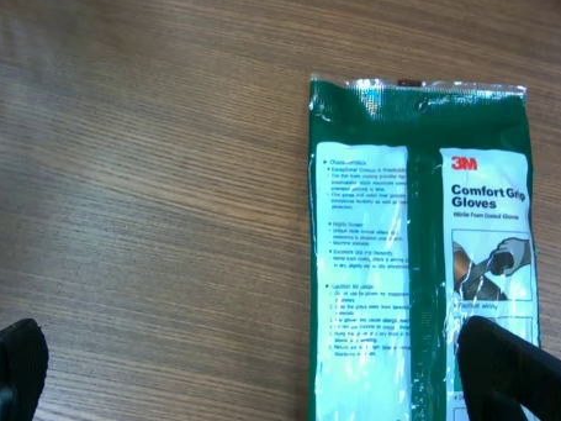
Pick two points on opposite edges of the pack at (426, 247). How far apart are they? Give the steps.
Actual size ≈ 12.9 cm
Opposite edges: (312, 248), (534, 247)
Size in the image = √((534 − 312)² + (248 − 247)²) = 222 px
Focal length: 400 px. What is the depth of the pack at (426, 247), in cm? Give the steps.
Depth = focal length × actual size ÷ size in the image = 400 × 12.9 ÷ 222 = 23.2 cm
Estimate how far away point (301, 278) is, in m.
0.231
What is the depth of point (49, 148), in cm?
23.3
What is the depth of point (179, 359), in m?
0.222
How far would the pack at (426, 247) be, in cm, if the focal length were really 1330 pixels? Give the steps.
Depth = focal length × actual size ÷ size in the image = 1330 × 12.9 ÷ 222 = 77.3 cm
